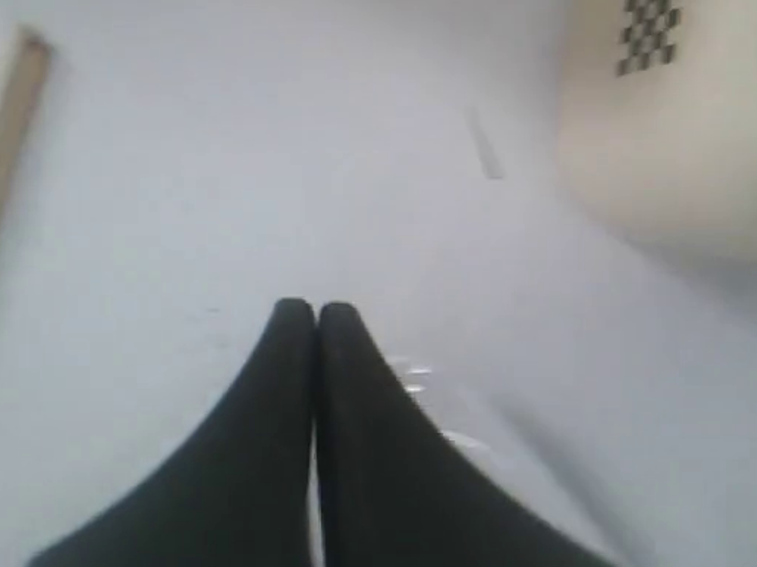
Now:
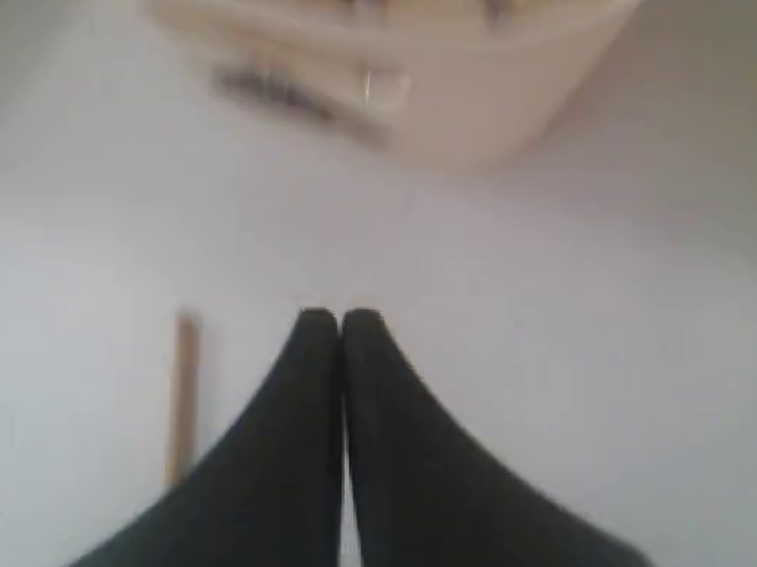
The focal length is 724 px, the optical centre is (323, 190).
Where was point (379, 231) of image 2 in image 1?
[196, 0]
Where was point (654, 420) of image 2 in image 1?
[398, 177]
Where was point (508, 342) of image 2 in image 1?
[296, 108]
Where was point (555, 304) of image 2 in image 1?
[339, 81]
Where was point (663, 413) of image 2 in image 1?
[405, 172]
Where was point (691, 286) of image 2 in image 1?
[446, 79]
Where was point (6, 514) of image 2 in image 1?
out of view
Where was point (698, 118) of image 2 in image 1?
out of view
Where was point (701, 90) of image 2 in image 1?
out of view
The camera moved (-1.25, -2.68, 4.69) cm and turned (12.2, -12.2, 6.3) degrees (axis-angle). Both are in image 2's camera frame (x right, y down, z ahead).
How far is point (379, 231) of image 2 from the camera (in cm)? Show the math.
Match in image 1: (196, 0)
Lens distortion: small
With the camera's turn undone = (196, 0) rotated by (-12.2, 12.2, -6.3) degrees = (342, 166)
Disparity in y = 166 - 231 = -65 px
Pixels from centre = 166 - 190 = -24 px
Depth = (focal length × move down - pixels from centre × move ahead) / disparity = (724 × (-2.68) - (-24) × 4.69) / (-65) = (-1940.32 - (-112.56)) / (-65) = -1827.76 / (-65) = 28.1 cm
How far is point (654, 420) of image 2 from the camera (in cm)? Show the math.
Match in image 1: (398, 177)
Lens distortion: small
With the camera's turn undone = (398, 177) rotated by (-12.2, 12.2, -6.3) degrees = (570, 319)
Disparity in y = 319 - 420 = -101 px
Pixels from centre = 319 - 190 = 129 px
Depth = (focal length × move down - pixels from centre × move ahead) / disparity = (724 × (-2.68) - 129 × 4.69) / (-101) = (-1940.32 - 605.01) / (-101) = -2545.33 / (-101) = 25.2 cm
